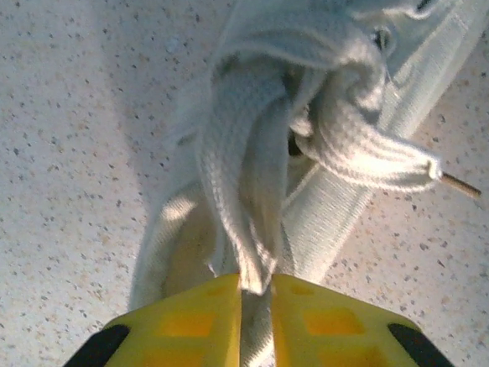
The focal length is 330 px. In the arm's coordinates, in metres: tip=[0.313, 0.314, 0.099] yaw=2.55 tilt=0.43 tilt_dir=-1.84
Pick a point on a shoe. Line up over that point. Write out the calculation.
Shoe: pixel (336, 55)
Going straight down, the gripper lands at: (256, 291)
Error right in the picture ≈ 0.021 m
Error up in the picture ≈ 0.061 m
Picture right, in the arm's axes = (cos(yaw), sin(yaw)) = (cos(2.55), sin(2.55)) = (-0.830, 0.558)
Picture up, in the arm's axes = (-sin(yaw), cos(yaw)) = (-0.558, -0.830)
Move = error right · picture right + error up · picture up = 0.021 · (-0.830, 0.558) + 0.061 · (-0.558, -0.830) = (-0.051, -0.039) m
Target = tip + move = (0.313, 0.314) + (-0.051, -0.039) = (0.262, 0.275) m
Length of the move = √((-0.051)² + (-0.039)²) = 0.064 m
Lined up before moving (within 0.02 m)? 0.064 ≥ 0.02, so no
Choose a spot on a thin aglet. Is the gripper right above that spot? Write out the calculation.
Thin aglet: pixel (448, 180)
Going straight down, the gripper lands at: (256, 291)
Error right in the picture ≈ 0.086 m
Error up in the picture ≈ 0.025 m
Picture right, in the arm's axes = (cos(yaw), sin(yaw)) = (cos(2.55), sin(2.55)) = (-0.830, 0.558)
Picture up, in the arm's axes = (-sin(yaw), cos(yaw)) = (-0.558, -0.830)
Move = error right · picture right + error up · picture up = 0.086 · (-0.830, 0.558) + 0.025 · (-0.558, -0.830) = (-0.085, 0.027) m
Target = tip + move = (0.313, 0.314) + (-0.085, 0.027) = (0.228, 0.341) m
Length of the move = √((-0.085)² + 0.027²) = 0.089 m
Lined up (within 0.02 m)? 0.089 ≥ 0.02, so no
